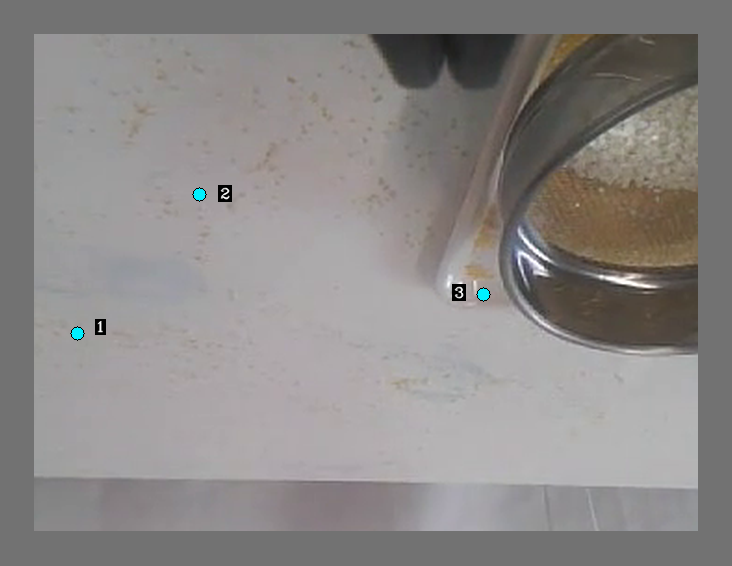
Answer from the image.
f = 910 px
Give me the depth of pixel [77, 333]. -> 0.511m
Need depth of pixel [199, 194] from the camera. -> 0.412m
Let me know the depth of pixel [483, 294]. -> 0.492m
